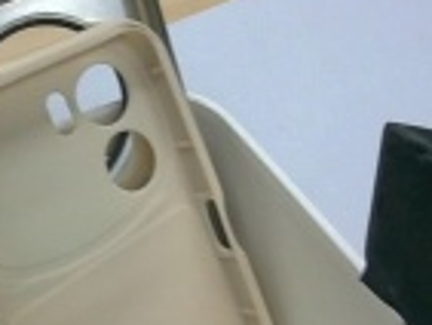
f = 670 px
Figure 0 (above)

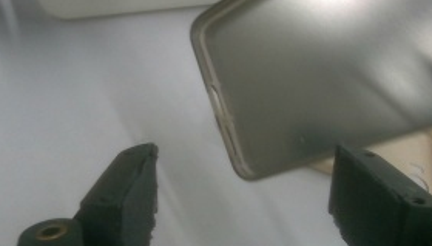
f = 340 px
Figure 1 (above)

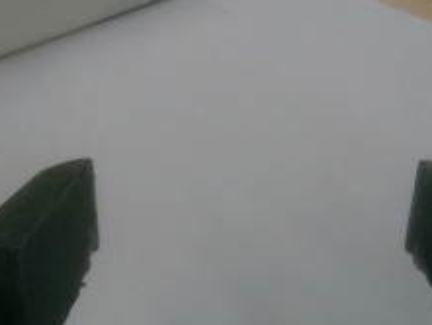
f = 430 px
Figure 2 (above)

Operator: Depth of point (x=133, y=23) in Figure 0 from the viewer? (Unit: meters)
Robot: 0.187 metres
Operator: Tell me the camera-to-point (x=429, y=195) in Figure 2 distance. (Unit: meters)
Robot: 0.084 metres
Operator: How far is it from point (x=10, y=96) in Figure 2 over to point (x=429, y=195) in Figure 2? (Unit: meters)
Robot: 0.304 metres
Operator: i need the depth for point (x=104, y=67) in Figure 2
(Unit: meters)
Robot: 0.336 metres
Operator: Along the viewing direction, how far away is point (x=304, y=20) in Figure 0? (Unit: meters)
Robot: 0.409 metres
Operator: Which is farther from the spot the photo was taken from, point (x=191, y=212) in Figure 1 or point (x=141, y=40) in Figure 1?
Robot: Point (x=141, y=40) in Figure 1
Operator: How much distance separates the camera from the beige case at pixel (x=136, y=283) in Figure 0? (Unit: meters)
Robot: 0.194 metres
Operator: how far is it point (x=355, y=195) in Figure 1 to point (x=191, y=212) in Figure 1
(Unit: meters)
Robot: 0.120 metres
